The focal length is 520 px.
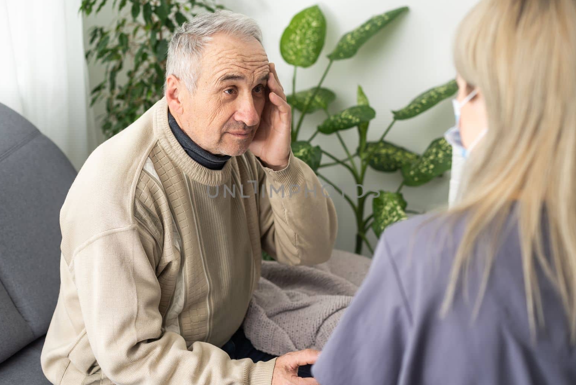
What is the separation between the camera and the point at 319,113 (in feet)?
8.17

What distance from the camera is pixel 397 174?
2.45 metres

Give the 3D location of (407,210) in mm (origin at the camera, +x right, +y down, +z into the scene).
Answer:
(551, 82, 2410)

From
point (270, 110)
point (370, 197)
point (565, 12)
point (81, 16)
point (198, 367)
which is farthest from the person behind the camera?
point (370, 197)

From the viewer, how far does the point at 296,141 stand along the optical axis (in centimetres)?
240

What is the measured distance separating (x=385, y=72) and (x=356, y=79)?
139 millimetres

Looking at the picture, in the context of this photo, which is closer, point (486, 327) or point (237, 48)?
point (486, 327)

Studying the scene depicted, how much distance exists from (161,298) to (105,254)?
214 mm

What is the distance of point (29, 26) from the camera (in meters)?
1.80

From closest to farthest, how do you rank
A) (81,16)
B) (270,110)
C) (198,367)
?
(198,367) < (270,110) < (81,16)

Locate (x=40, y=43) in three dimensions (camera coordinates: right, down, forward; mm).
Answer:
(-882, -531, 1865)

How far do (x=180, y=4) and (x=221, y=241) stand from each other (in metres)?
1.43

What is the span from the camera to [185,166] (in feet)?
3.93

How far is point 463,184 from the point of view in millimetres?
712

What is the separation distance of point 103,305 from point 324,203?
2.11ft

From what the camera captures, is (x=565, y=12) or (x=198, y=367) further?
(x=198, y=367)

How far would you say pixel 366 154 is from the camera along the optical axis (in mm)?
2307

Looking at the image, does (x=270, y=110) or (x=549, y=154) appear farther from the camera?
(x=270, y=110)

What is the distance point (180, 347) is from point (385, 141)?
151cm

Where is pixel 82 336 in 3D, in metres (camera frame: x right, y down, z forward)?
(-0.46, 0.32, 1.19)

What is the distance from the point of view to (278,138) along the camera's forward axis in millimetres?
1268

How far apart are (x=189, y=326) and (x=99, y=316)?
0.83 ft

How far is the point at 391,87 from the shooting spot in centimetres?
230
